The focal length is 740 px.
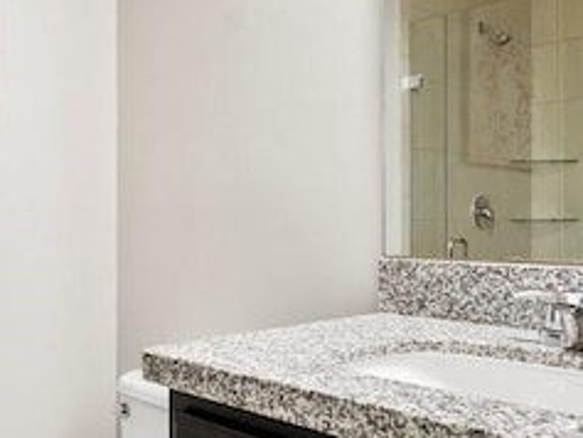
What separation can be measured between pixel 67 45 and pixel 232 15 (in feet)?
1.58

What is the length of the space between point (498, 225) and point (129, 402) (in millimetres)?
838

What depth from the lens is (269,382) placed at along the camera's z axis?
77 centimetres

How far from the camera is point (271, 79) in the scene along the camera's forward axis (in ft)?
5.18

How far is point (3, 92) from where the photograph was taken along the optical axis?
170 centimetres

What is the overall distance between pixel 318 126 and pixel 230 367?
0.78m

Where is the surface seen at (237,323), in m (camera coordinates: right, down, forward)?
(-0.13, 0.23, 1.65)

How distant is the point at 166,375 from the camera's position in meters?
0.89

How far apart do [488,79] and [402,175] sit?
0.24 m

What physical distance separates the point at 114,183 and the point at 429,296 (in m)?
0.96

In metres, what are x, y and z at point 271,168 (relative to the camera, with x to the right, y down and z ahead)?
(-0.05, -0.11, 1.58)

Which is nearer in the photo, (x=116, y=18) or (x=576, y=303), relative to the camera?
(x=576, y=303)

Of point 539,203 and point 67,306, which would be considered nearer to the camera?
point 539,203

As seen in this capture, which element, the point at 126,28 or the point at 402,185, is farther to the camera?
the point at 126,28

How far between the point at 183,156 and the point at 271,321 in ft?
1.54

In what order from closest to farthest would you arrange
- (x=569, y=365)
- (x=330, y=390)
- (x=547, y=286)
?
(x=330, y=390), (x=569, y=365), (x=547, y=286)

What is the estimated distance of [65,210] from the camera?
184 cm

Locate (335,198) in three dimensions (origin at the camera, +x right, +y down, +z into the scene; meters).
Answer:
(0.08, -0.04, 1.49)

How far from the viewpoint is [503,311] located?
1.24 metres

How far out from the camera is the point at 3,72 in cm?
170

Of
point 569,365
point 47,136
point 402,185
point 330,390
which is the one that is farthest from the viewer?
point 47,136

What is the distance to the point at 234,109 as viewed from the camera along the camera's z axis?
1.65m

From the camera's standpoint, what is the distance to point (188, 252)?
69.1 inches
